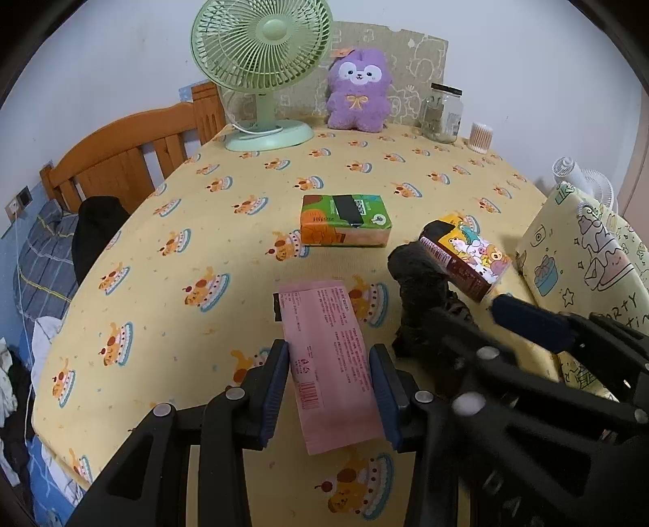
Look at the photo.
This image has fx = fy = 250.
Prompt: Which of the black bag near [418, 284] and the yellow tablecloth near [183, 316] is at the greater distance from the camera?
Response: Probably the yellow tablecloth.

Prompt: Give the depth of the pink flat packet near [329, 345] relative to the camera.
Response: 12.2 centimetres, roughly.

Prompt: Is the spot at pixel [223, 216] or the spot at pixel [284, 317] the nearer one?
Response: The spot at pixel [284, 317], it seems.

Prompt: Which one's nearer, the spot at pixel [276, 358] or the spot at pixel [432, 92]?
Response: Closer: the spot at pixel [276, 358]

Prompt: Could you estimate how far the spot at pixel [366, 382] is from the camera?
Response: About 11.0 centimetres.

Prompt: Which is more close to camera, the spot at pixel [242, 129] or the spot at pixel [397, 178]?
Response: The spot at pixel [397, 178] is closer to the camera.

